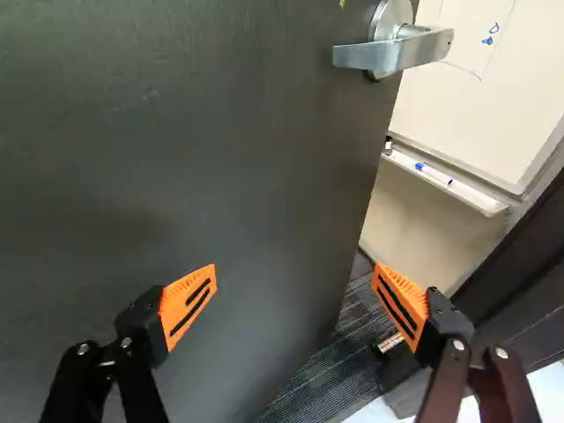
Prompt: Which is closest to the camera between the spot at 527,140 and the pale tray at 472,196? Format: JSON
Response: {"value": "spot at 527,140"}

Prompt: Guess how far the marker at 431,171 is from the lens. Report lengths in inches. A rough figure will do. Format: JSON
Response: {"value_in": 24}

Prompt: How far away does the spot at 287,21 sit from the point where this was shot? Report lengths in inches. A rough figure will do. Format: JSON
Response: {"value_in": 7}

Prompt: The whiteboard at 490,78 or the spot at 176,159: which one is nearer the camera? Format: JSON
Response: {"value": "spot at 176,159"}

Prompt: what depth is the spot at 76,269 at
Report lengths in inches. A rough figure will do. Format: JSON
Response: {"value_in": 6}

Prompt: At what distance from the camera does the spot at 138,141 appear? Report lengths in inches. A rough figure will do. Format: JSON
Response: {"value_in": 6}

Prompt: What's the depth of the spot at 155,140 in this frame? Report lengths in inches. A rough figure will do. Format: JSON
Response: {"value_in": 6}

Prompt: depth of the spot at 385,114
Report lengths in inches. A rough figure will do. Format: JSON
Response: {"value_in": 13}

